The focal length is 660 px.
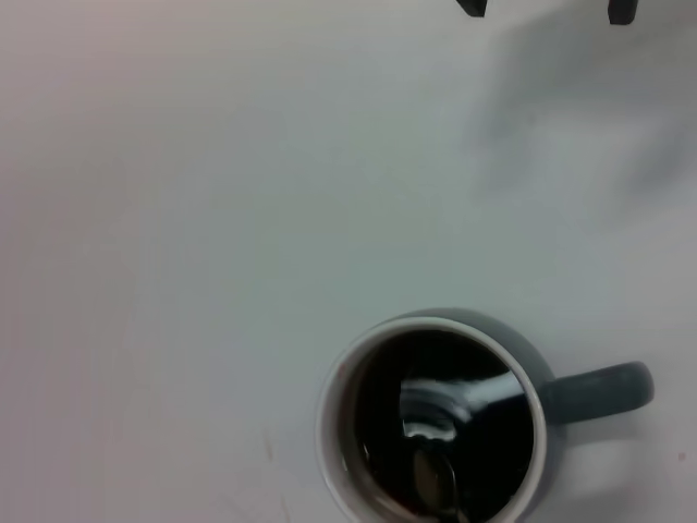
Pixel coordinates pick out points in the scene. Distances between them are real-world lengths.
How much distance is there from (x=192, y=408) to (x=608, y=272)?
0.703 ft

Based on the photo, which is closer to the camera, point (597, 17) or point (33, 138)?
point (597, 17)

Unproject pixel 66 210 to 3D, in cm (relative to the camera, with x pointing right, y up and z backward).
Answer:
(-15.9, 3.1, -38.9)

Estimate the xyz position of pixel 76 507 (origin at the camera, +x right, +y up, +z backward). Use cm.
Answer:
(-14.2, -13.0, -35.9)

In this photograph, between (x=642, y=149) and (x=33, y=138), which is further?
(x=33, y=138)

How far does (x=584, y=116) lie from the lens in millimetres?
307

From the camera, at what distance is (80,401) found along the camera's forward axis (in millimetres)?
368

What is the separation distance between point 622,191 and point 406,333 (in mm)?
131

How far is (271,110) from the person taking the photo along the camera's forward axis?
0.357 metres

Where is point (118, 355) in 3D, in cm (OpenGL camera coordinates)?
(-12.2, -5.0, -36.5)

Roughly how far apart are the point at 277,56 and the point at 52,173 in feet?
0.499

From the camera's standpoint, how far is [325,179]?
34.2cm

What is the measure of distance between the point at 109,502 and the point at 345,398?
182 mm

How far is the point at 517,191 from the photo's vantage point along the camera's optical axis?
0.311 meters

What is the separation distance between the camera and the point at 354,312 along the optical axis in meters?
0.327

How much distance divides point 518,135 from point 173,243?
0.620 feet

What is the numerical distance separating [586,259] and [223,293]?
180mm

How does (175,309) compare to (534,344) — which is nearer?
(534,344)

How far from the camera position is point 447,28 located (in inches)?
13.11

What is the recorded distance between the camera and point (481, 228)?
1.030 feet

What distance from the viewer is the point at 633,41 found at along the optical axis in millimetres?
305
